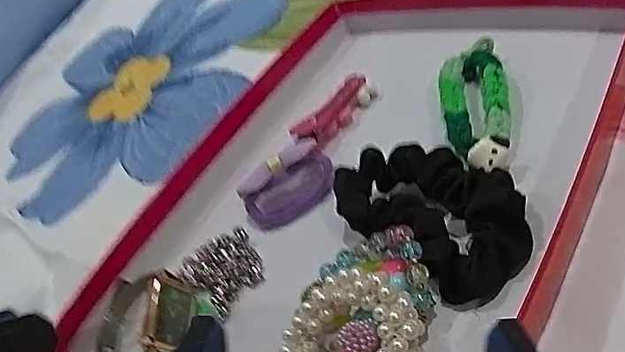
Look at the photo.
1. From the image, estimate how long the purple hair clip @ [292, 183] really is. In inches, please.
2.0 in
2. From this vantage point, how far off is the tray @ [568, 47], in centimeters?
26.7 cm
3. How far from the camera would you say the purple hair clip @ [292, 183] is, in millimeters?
274 mm
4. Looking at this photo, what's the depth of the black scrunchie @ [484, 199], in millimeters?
199 mm
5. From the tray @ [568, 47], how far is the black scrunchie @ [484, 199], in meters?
0.123 m
